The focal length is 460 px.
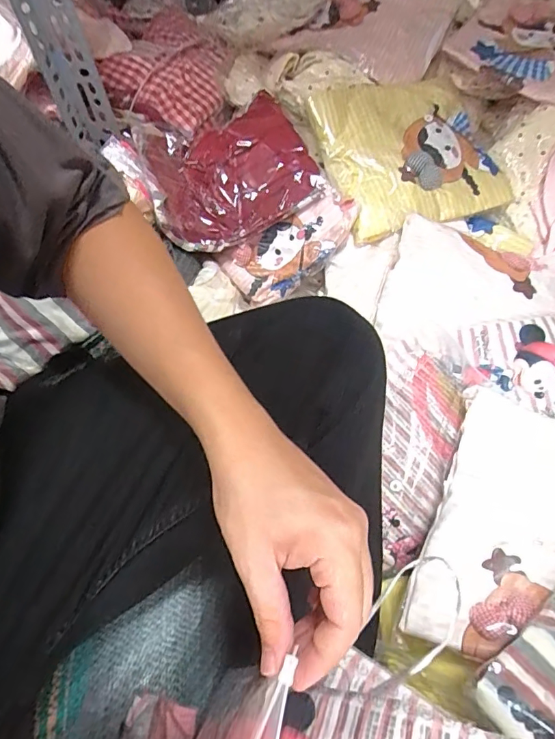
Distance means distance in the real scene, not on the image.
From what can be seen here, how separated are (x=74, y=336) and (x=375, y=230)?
0.40 meters

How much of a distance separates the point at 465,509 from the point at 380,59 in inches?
25.36

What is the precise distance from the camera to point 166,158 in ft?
2.16

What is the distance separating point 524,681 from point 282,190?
58.0 centimetres

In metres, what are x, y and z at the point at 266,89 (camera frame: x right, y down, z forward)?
(-0.016, -0.423, 0.695)

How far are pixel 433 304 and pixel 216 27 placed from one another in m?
0.60

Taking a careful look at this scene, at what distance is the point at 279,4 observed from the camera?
2.237 ft

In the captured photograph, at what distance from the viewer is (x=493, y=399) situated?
0.50 m

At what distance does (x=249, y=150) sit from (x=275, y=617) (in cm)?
59.3

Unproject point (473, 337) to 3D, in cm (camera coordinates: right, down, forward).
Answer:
(22.2, -3.6, 52.3)

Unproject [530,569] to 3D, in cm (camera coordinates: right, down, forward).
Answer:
(24.2, 19.2, 44.1)

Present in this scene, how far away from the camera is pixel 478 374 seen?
0.52 m

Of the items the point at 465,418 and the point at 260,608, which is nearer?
the point at 260,608

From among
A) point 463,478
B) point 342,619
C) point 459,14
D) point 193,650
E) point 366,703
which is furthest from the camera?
point 459,14

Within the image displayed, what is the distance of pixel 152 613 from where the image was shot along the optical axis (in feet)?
1.35

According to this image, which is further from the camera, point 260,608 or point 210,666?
point 210,666

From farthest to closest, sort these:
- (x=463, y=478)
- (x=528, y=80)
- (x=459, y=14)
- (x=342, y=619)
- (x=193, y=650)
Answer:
(x=459, y=14) → (x=528, y=80) → (x=463, y=478) → (x=193, y=650) → (x=342, y=619)

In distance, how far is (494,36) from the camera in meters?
0.71

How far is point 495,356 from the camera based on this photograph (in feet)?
1.71

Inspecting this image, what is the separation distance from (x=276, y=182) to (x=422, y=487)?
43.2 cm

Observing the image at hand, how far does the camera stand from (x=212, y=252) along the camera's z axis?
2.141 feet

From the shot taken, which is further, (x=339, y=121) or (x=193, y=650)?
(x=339, y=121)

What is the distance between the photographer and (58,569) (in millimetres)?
304
